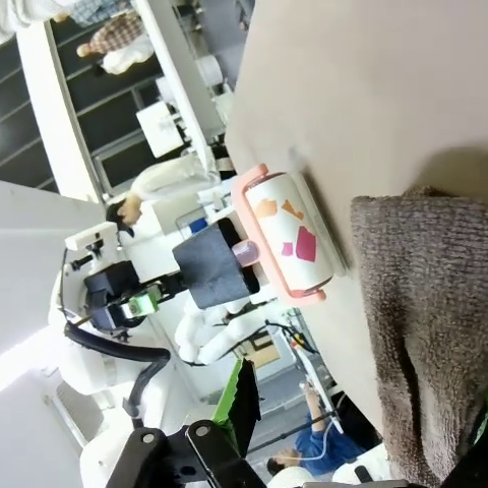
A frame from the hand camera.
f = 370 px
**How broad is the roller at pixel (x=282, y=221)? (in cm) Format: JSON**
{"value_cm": 6.5}

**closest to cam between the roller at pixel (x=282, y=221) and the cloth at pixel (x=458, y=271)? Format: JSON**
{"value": "cloth"}

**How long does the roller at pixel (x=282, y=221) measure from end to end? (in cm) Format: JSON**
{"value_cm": 13.4}

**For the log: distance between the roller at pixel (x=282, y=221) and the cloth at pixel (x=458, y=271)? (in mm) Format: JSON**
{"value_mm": 217}

